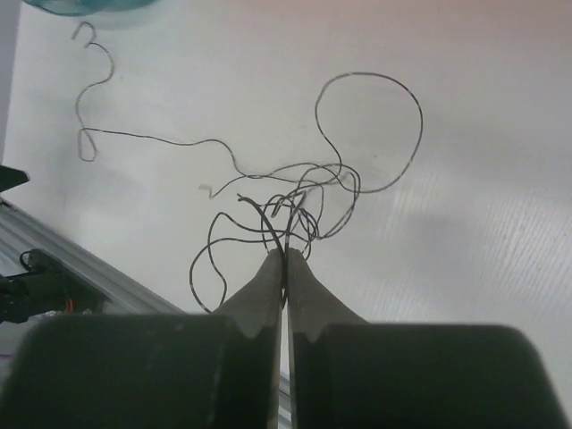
The spot at pixel column 257, row 174 and the spot at pixel column 520, row 90: which one is nearer to the camera? Answer in a sentence.
Between the spot at pixel column 520, row 90 and the spot at pixel column 257, row 174, the nearer to the camera turns out to be the spot at pixel column 520, row 90.
Can you see whether the spot at pixel column 517, row 184 or the spot at pixel column 16, row 284 is farther from the camera? Answer in a sentence.
Out of the spot at pixel column 517, row 184 and the spot at pixel column 16, row 284, the one further from the camera is the spot at pixel column 16, row 284.
What's the z-distance of the spot at pixel column 415, row 290 from the camera? Answer in a sentence.
The picture puts the spot at pixel column 415, row 290 at a depth of 33.1 centimeters.
Along the camera's optical axis, how much farther is the spot at pixel column 231, row 227 than the spot at pixel column 471, row 129? Answer in a sentence.
Along the optical axis, the spot at pixel column 231, row 227 lies beyond the spot at pixel column 471, row 129 by 11.6 centimeters.
